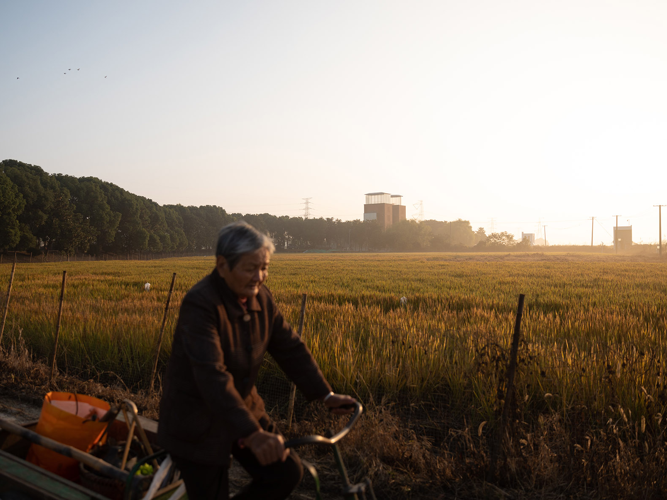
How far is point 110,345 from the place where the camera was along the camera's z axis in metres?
6.42

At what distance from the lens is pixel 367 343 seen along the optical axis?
242 inches

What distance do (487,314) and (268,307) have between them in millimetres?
7306

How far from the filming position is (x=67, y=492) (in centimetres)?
230

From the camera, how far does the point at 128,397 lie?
504 cm

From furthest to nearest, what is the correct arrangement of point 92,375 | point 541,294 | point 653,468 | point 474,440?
point 541,294
point 92,375
point 474,440
point 653,468

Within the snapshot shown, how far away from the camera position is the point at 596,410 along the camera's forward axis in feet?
13.8

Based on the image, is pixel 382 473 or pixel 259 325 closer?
pixel 259 325

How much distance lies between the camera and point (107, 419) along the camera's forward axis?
275 centimetres

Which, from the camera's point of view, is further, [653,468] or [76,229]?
[76,229]

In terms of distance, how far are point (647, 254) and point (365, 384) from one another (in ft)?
265

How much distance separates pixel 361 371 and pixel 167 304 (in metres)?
2.32

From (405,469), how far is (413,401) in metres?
1.33

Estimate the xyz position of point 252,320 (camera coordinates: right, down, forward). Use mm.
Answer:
(-369, 323, 2143)

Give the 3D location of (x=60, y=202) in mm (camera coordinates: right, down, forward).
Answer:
(-32271, -5618, 55322)

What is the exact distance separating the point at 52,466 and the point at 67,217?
6017cm

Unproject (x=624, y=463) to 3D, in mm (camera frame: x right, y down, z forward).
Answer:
(1963, 1444, 3169)

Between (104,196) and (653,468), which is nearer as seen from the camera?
(653,468)

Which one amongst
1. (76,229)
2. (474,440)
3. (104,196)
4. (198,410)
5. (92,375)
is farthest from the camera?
(104,196)

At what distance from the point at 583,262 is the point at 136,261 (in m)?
44.2

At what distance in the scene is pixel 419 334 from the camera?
632 cm

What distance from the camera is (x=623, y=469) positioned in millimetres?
3155

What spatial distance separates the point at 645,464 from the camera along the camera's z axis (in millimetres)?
3208
